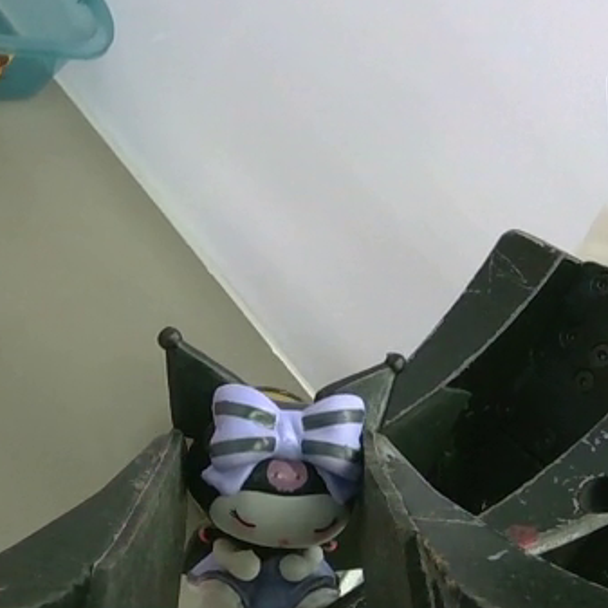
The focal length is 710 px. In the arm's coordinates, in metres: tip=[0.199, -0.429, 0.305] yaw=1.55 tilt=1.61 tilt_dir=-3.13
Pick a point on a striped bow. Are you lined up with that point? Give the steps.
Striped bow: at (255, 432)
Spot straight below the gripper: (271, 452)
Error right in the image ≈ -0.015 m
Error up in the image ≈ -0.009 m, ignoring height (the point only appears above the landing spot because of the viewpoint)
Image right, in the arm's axes = (cos(yaw), sin(yaw)) = (cos(1.55), sin(1.55)) = (0.021, 1.000)
Image up, in the arm's axes = (-sin(yaw), cos(yaw)) = (-1.000, 0.021)
Move = error right × image right + error up × image up = -0.015 × (0.021, 1.000) + (-0.009) × (-1.000, 0.021) = (0.009, -0.015) m
New position = tip + move = (0.199, -0.429) + (0.009, -0.015) = (0.208, -0.444) m
Distance to move = √(0.009² + (-0.015)²) = 0.017 m
Lined up (within 0.02 m)? 0.017 < 0.02, so yes
